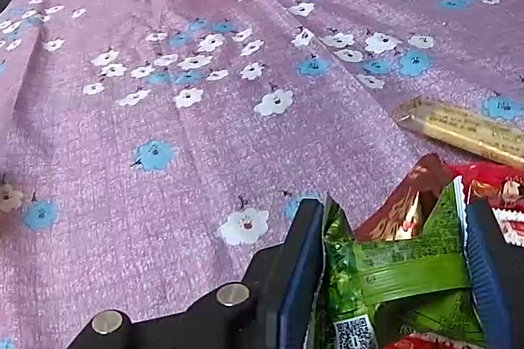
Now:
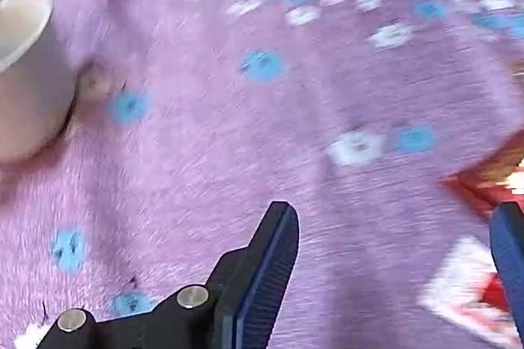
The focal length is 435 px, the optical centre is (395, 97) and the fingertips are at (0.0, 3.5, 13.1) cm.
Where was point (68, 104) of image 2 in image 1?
out of view
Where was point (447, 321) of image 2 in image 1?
out of view
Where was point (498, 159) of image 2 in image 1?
[386, 215]
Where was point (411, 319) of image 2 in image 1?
out of view
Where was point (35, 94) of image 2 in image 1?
out of view
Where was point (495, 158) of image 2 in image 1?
[382, 214]
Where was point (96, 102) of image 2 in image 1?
[11, 214]
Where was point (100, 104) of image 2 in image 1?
[15, 216]
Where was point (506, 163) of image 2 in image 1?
[394, 218]
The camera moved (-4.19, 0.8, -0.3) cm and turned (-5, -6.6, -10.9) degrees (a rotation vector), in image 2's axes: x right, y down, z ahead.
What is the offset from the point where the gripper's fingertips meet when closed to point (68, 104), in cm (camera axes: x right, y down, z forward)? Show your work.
Match in image 1: out of view, so can't triangulate
Depth ≈ 19.5 cm
Right of the camera ≈ -18.5 cm
Down from the camera ≈ 0.4 cm
Offset = (right, down, depth) - fingertips = (-18.5, 0.4, 19.5) - (0.0, 3.5, 13.1) = (-18.5, -3.1, 6.4) cm
Between the fingers? no
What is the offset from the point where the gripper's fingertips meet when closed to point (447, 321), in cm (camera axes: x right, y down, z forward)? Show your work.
Match in image 1: out of view, so can't triangulate
Depth ≈ 15.8 cm
Right of the camera ≈ 2.1 cm
Down from the camera ≈ 9.0 cm
Offset = (right, down, depth) - fingertips = (2.1, 9.0, 15.8) - (0.0, 3.5, 13.1) = (2.1, 5.5, 2.7) cm
Between the fingers? no
